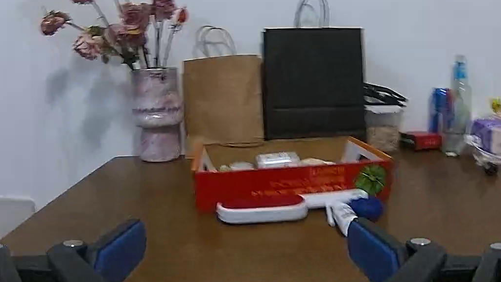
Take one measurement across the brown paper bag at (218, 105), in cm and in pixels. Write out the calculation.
Actual size ≈ 20.8 cm
Endpoints: (185, 107), (261, 103)
Size in the image = √((261 - 185)² + (107 - 103)²) = 76 px
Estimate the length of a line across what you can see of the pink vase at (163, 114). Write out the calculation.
Actual size ≈ 12.7 cm
Endpoints: (134, 116), (183, 114)
Size in the image = √((183 - 134)² + (116 - 114)²) = 49 px
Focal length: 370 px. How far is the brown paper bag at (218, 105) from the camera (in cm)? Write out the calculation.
Depth = focal length × actual size / size in the image = 370 × 20.8 / 76 = 101.3 cm
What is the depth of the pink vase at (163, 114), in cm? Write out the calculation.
Depth = focal length × actual size / size in the image = 370 × 12.7 / 49 = 95.9 cm
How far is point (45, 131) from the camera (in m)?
1.03
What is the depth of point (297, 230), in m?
0.50
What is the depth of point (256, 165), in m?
0.79
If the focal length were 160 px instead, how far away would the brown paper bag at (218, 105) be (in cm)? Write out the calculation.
Depth = focal length × actual size / size in the image = 160 × 20.8 / 76 = 43.8 cm
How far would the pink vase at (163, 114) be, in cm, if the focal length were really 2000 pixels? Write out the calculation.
Depth = focal length × actual size / size in the image = 2000 × 12.7 / 49 = 518.4 cm
